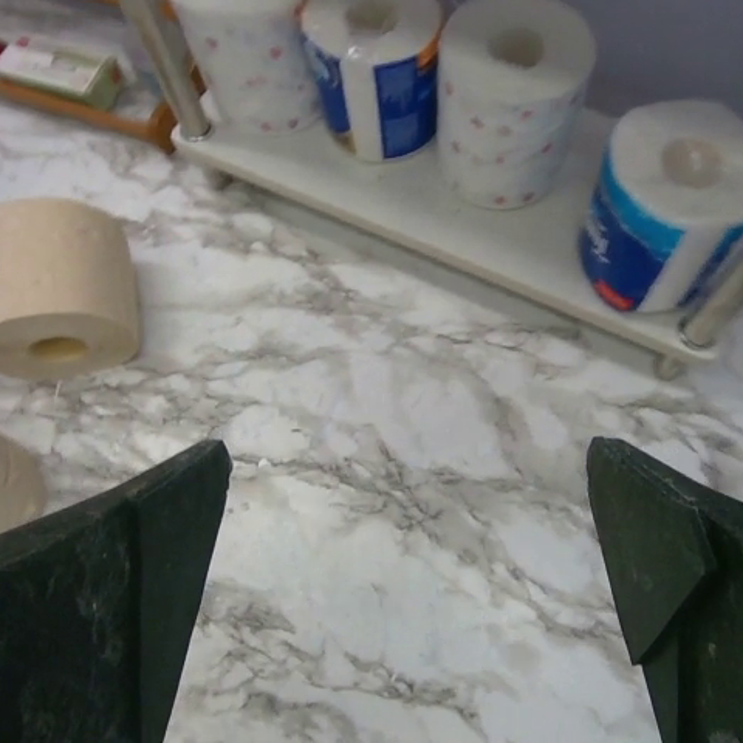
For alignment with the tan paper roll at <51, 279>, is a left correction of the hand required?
Yes.
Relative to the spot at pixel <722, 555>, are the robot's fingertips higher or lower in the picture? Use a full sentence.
In the picture, the robot's fingertips appear higher than the spot at pixel <722, 555>.
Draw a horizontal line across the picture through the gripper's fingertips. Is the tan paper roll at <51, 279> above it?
Yes.
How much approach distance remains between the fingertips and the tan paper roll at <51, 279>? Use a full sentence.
The remaining forward travel before the fingers are even with the tan paper roll at <51, 279> is 10.2in.
